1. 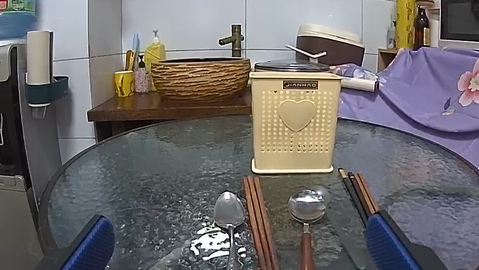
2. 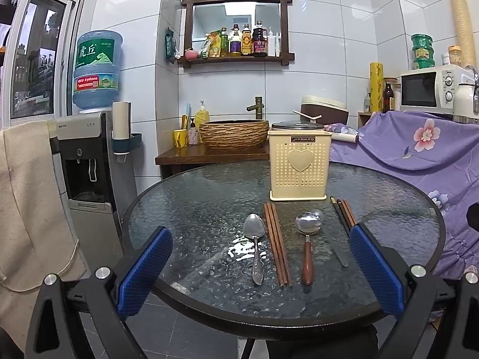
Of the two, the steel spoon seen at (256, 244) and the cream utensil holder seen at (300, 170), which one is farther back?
The cream utensil holder
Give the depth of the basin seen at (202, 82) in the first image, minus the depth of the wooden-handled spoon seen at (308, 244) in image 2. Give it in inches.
28.9 inches
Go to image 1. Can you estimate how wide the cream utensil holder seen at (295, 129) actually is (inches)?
5.2 inches
